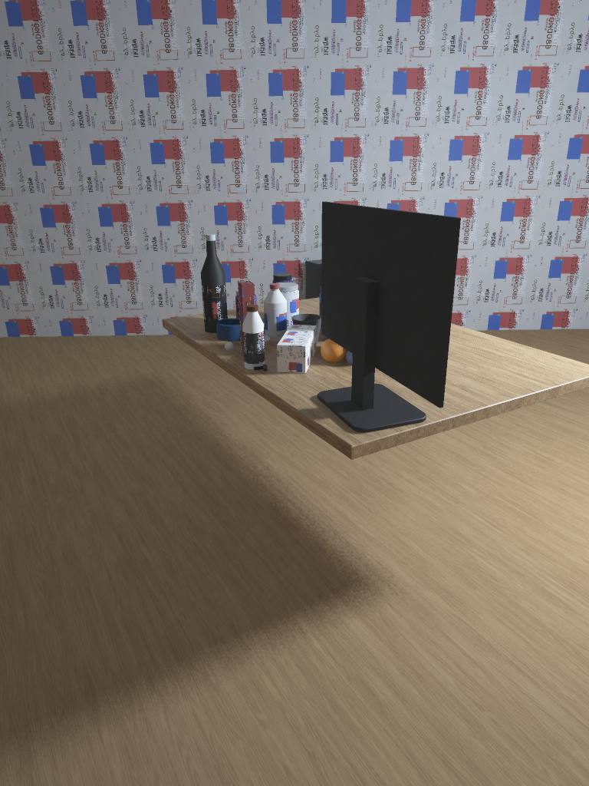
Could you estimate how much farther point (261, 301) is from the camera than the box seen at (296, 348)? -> The gap is 2.65m.
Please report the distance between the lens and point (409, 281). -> Close to 1.00m.
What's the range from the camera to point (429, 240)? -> 0.93m, roughly.
